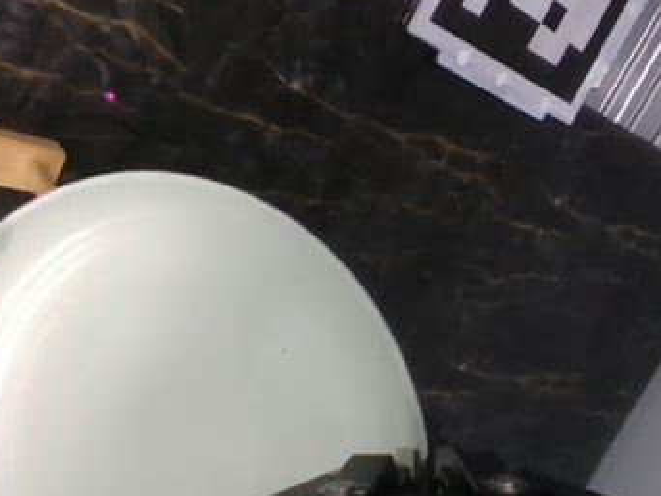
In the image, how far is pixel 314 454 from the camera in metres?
0.228

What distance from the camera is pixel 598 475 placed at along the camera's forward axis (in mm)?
1046

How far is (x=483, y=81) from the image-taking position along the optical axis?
52.5cm

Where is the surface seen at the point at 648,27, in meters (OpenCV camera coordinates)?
(0.226, -0.157, 0.596)

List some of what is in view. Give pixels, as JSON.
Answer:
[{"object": "dish", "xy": [145, 391]}]

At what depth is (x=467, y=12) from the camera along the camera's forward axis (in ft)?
1.616

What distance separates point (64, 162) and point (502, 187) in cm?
30.3

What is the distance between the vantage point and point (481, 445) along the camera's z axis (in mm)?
736

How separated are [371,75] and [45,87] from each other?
0.173 meters

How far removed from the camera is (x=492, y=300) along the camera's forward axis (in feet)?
2.123

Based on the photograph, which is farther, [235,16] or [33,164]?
[235,16]

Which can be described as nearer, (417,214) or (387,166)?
(387,166)

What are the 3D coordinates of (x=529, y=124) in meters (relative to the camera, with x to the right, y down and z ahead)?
(0.134, -0.084, 0.575)

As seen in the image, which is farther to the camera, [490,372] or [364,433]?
[490,372]

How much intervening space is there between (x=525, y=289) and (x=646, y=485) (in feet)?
1.535

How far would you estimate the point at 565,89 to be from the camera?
56.9cm

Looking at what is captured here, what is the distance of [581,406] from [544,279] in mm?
195

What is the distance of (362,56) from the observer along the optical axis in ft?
1.558
